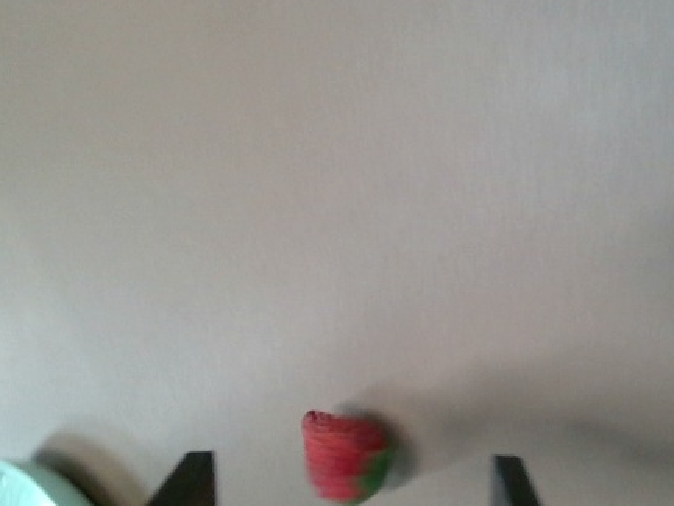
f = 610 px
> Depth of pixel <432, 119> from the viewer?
19.2 centimeters
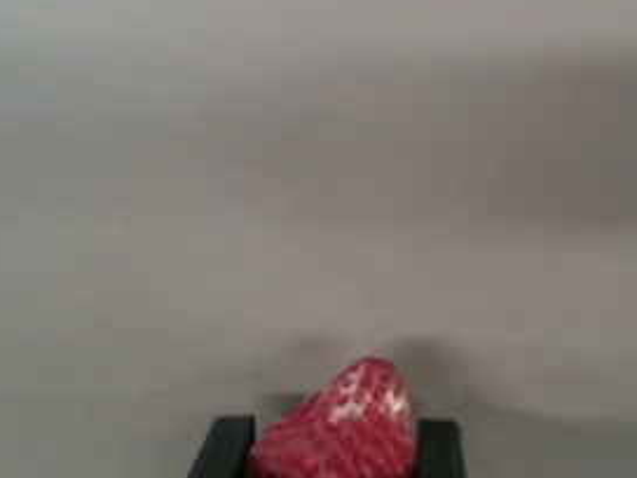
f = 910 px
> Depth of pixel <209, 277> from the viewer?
17.3 centimeters
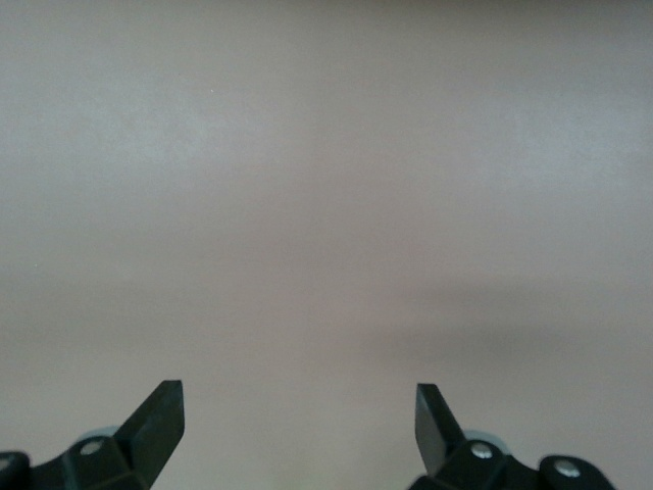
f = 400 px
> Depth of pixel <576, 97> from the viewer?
56.9 centimeters
